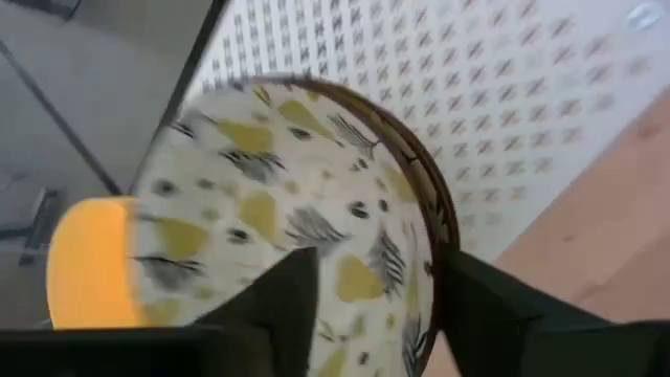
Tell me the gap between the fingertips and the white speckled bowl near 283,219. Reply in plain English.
The white speckled bowl near 283,219 sits 1.4 inches from the gripper's fingertips.
